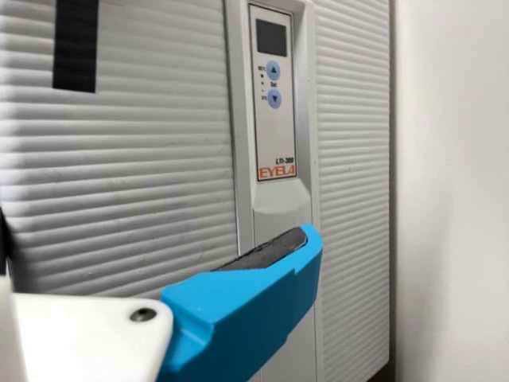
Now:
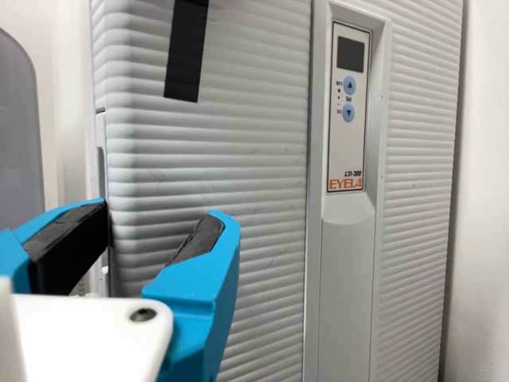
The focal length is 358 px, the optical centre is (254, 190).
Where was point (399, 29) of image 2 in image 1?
[322, 10]
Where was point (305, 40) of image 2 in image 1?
[219, 24]
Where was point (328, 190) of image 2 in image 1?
[259, 179]
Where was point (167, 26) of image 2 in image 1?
[51, 10]
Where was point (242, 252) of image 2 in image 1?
[165, 250]
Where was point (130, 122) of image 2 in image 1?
[13, 117]
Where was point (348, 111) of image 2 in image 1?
[274, 96]
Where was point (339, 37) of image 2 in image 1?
[258, 20]
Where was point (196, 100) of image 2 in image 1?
[93, 90]
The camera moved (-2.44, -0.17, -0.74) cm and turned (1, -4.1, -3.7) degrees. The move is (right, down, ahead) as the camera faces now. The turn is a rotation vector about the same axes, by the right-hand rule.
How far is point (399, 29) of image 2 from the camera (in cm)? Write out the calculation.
Match in image 1: (322, 10)
Lens distortion: small
With the camera's turn undone = (322, 10) rotated by (-1, 4.1, 3.7) degrees = (360, 20)
Parallax in x = 360 - 399 = -39 px
Pixels from centre = 360 - 254 = 106 px
Depth = (focal length · move right - pixels from centre · move ahead) / parallax = (358 · (-2.44) - 106 · (-0.74)) / (-39) = (-873.52 - (-78.44)) / (-39) = -795.08 / (-39) = 20.4 cm
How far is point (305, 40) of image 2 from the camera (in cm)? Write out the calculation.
Match in image 1: (219, 24)
Lens distortion: small
With the camera's turn undone = (219, 24) rotated by (-1, 4.1, 3.7) degrees = (255, 31)
Parallax in x = 255 - 305 = -50 px
Pixels from centre = 255 - 254 = 1 px
Depth = (focal length · move right - pixels from centre · move ahead) / parallax = (358 · (-2.44) - 1 · (-0.74)) / (-50) = (-873.52 - (-0.74)) / (-50) = -872.78 / (-50) = 17.5 cm
